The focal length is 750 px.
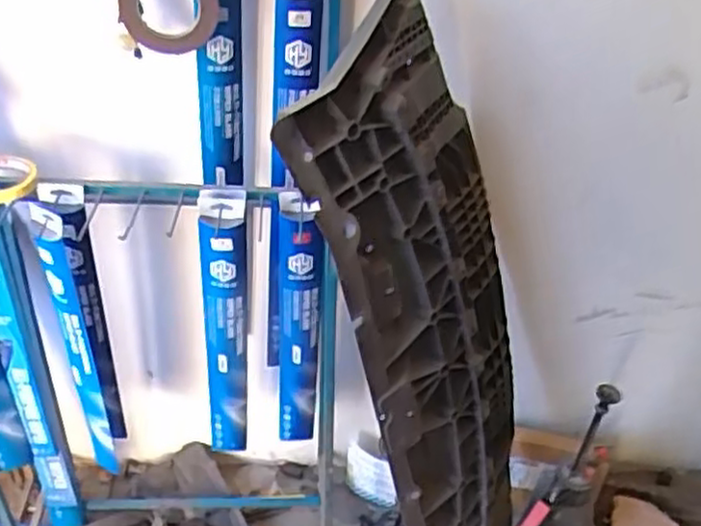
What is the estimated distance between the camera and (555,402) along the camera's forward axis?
5.012 ft

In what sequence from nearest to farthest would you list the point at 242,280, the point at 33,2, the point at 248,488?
the point at 33,2 → the point at 242,280 → the point at 248,488

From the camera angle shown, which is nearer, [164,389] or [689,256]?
[689,256]

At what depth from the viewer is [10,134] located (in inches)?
44.69

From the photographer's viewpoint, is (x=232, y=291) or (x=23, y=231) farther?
(x=232, y=291)

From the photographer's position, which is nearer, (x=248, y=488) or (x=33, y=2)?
(x=33, y=2)

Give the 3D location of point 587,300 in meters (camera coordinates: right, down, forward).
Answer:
(0.450, 0.070, 1.430)

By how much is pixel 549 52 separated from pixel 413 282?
0.470m

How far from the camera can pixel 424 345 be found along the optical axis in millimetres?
1161

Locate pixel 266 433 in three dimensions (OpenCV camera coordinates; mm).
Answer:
(-183, 368, 1620)

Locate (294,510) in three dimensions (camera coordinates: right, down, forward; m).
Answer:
(-0.119, 0.520, 1.575)

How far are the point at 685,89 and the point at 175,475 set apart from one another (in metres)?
1.190

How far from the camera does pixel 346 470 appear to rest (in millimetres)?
1615

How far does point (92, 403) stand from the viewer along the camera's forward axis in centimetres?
117.1

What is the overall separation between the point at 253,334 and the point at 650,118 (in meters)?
0.766

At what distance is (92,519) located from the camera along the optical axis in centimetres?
148.6

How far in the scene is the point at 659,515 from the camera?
1.553 metres

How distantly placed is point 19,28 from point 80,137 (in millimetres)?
197

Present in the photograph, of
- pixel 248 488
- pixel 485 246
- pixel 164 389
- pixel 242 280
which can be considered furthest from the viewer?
pixel 248 488

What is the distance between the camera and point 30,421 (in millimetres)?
1224

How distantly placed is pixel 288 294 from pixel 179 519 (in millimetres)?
638

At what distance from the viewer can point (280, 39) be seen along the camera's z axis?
1008mm

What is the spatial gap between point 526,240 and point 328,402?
51.1 cm
